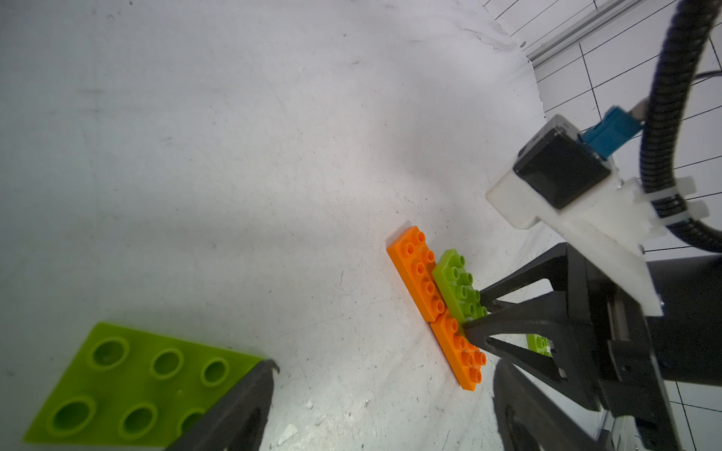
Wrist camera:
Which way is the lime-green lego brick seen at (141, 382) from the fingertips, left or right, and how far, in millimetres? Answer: 77 mm left
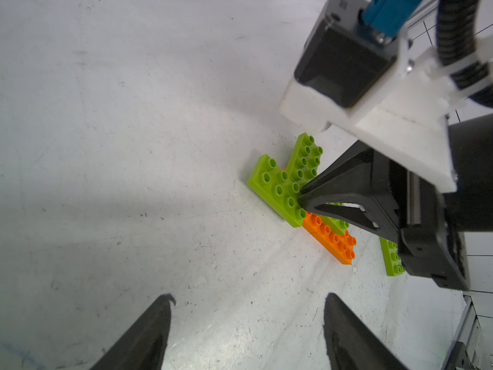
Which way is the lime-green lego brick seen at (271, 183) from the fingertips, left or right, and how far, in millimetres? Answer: 30 mm right
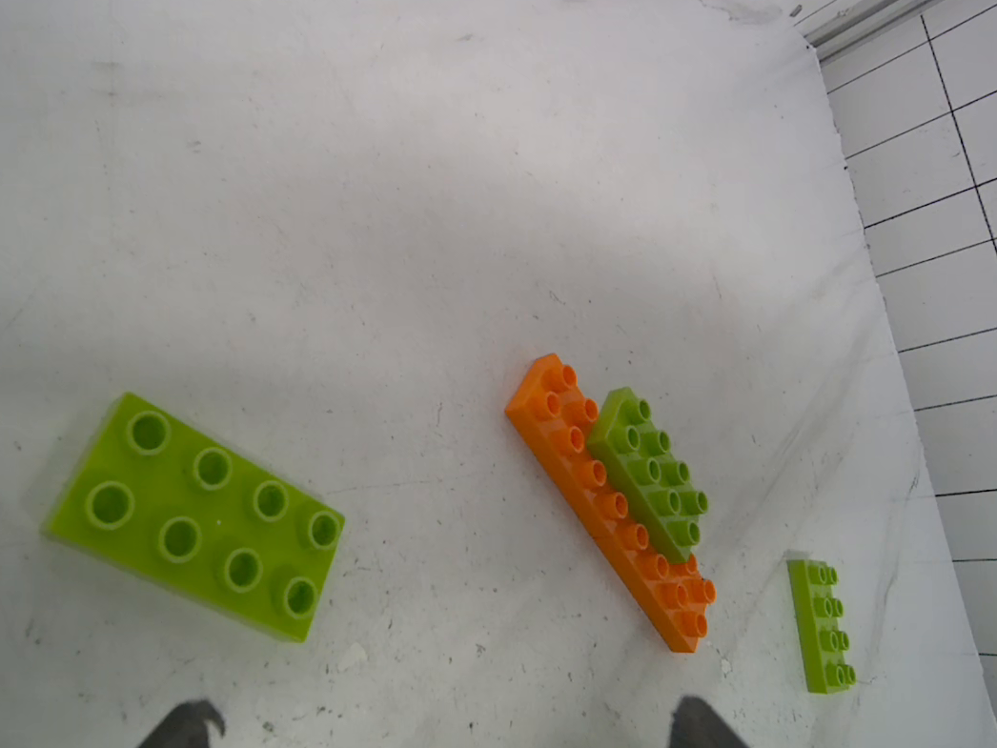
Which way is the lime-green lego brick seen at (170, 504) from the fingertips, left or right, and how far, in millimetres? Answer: 53 mm left
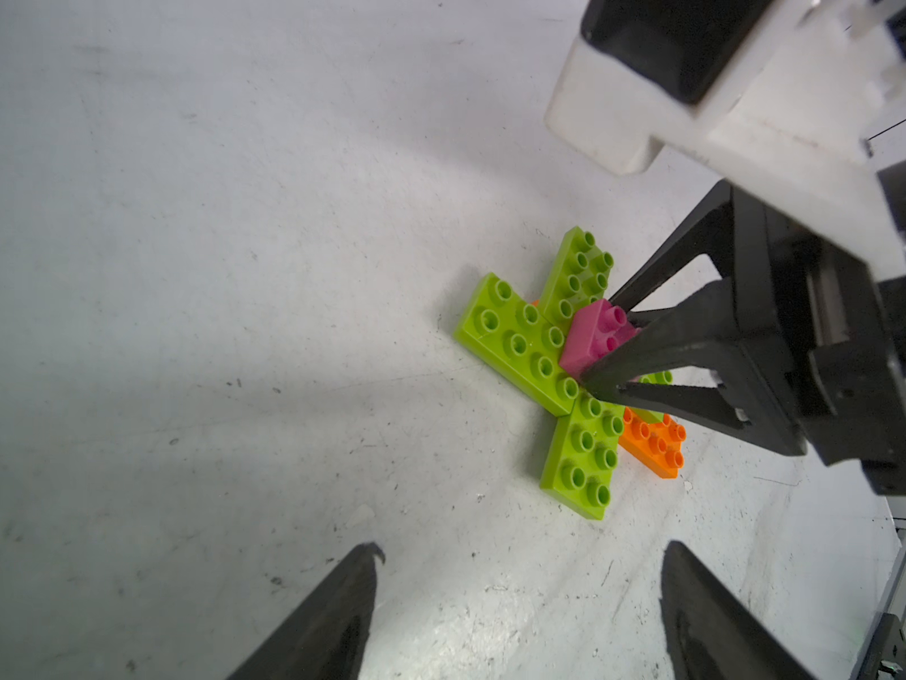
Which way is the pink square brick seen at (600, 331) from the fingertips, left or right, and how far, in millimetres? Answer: 45 mm right
